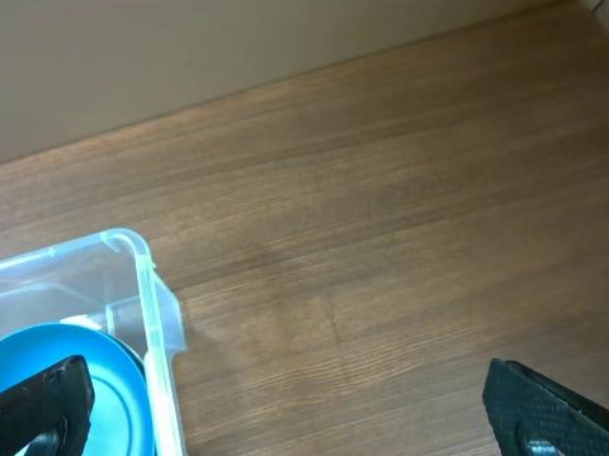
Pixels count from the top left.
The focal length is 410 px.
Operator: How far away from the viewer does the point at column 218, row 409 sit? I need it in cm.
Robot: 39.7
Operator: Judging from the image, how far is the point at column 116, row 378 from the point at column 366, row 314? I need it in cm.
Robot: 24.7
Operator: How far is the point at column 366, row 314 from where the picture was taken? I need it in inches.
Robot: 16.8
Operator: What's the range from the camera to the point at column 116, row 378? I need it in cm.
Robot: 37.2
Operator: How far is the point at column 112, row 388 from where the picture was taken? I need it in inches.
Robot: 14.8
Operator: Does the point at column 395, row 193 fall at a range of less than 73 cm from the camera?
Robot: Yep
